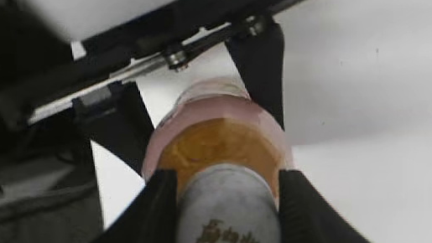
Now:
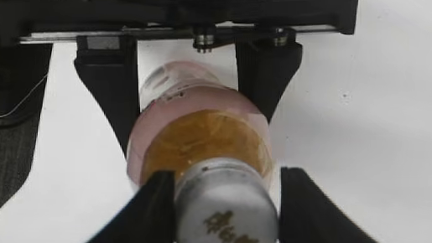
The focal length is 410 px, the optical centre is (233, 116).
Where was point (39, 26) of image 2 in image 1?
[35, 102]
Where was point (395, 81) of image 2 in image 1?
[426, 21]
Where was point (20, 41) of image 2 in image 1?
[28, 122]
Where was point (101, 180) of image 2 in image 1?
hidden
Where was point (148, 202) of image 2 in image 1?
on the gripper
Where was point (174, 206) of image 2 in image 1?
on the gripper
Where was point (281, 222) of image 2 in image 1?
on the gripper
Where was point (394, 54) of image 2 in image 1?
out of view
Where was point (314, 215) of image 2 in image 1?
on the gripper
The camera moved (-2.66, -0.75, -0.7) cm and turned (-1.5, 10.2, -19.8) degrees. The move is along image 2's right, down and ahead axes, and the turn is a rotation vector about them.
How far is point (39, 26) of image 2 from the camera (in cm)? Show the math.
Match in image 1: (35, 102)
Lens distortion: small
Without the rotation = (35, 102) rotated by (1.5, -10.2, 19.8) degrees = (-43, 2)
Shift in x = -43 - 39 = -82 px
Pixels from centre = -43 - 233 = -276 px
Depth = (focal length * move right - pixels from centre * move ahead) / shift = (410 * (-2.66) - (-276) * (-0.7)) / (-82) = (-1090.6 - 193.2) / (-82) = -1283.8 / (-82) = 15.7 cm
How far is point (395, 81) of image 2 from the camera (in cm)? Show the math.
Match in image 1: (426, 21)
Lens distortion: small
Without the rotation = (426, 21) rotated by (1.5, -10.2, 19.8) degrees = (365, 71)
Shift in x = 365 - 395 = -30 px
Pixels from centre = 365 - 233 = 132 px
Depth = (focal length * move right - pixels from centre * move ahead) / shift = (410 * (-2.66) - 132 * (-0.7)) / (-30) = (-1090.6 - (-92.4)) / (-30) = -998.2 / (-30) = 33.3 cm
